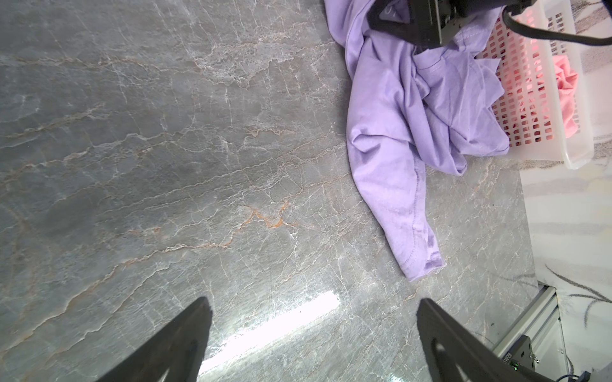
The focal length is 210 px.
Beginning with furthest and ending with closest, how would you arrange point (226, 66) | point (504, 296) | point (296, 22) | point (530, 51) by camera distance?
point (504, 296) > point (530, 51) > point (296, 22) > point (226, 66)

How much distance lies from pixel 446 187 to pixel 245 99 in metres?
0.33

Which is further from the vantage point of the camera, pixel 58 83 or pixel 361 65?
pixel 361 65

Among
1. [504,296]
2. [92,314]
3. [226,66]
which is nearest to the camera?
[92,314]

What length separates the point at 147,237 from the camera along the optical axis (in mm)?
156

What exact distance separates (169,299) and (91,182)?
9.3cm

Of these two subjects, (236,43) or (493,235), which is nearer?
(236,43)

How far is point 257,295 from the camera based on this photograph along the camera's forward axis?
0.19 meters

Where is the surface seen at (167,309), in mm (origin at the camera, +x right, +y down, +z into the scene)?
(-106, 84, 158)

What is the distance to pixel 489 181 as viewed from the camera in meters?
0.43

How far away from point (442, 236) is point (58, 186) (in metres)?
0.42

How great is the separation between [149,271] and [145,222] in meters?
0.03

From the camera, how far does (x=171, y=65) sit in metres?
0.17

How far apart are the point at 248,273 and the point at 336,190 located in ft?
0.40

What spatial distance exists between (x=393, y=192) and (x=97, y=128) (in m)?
0.28

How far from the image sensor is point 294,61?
230 mm

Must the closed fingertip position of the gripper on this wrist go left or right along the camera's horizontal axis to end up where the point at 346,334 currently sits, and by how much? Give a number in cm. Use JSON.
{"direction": "right", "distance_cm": 3.9}

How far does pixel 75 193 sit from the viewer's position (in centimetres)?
13.9

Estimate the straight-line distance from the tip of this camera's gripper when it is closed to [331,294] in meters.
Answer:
0.15

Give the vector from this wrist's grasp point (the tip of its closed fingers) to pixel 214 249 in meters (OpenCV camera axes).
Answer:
(-0.080, -0.004, 0.081)

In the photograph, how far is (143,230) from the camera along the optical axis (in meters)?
0.15

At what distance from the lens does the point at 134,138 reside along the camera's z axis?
6.18 inches

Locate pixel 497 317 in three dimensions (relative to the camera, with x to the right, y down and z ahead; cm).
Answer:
(35.3, 22.9, 40.5)

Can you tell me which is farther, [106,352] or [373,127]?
[373,127]

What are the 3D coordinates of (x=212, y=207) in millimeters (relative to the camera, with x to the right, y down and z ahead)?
(-82, 15, 179)

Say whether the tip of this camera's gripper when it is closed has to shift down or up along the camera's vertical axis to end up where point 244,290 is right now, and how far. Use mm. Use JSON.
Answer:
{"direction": "down", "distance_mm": 33}

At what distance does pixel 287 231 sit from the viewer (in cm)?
20.9
